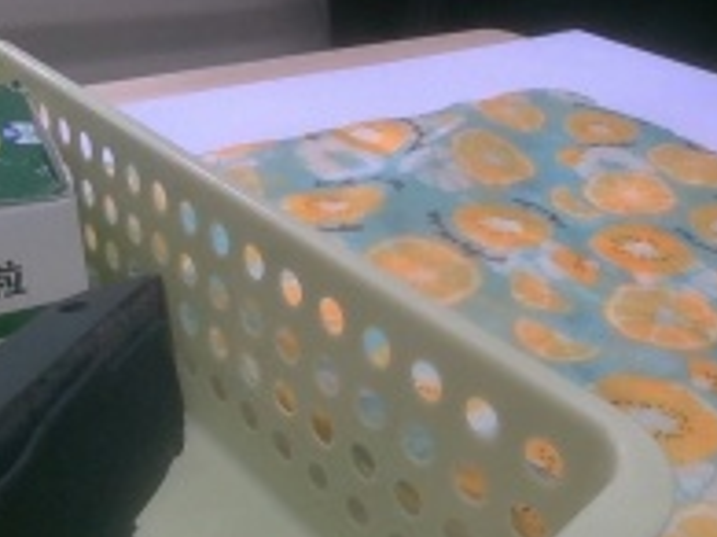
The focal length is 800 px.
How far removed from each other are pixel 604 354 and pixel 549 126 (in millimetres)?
220

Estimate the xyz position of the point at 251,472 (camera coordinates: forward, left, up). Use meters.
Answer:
(0.226, 0.028, -0.056)

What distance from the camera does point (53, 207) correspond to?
20.4cm

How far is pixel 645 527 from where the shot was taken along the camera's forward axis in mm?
109

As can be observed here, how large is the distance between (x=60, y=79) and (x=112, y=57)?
1.37 metres

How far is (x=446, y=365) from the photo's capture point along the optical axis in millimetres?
155

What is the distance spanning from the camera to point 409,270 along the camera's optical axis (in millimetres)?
324

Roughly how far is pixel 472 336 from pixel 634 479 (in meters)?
0.04

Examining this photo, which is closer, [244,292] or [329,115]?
[244,292]

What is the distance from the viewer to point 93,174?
0.850 ft

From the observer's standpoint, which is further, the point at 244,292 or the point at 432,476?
the point at 244,292

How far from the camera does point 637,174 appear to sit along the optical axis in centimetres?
41.3

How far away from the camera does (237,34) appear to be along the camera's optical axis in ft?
5.29

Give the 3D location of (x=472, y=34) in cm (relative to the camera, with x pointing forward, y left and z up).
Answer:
(76.4, -11.2, 22.8)

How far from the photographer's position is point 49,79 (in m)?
0.27

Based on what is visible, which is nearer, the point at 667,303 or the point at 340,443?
the point at 340,443

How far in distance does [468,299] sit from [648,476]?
19.2cm

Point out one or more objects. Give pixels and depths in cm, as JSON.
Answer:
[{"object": "bag", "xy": [715, 292], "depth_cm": 32.3}, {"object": "basket", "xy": [406, 421], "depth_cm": 16.9}]
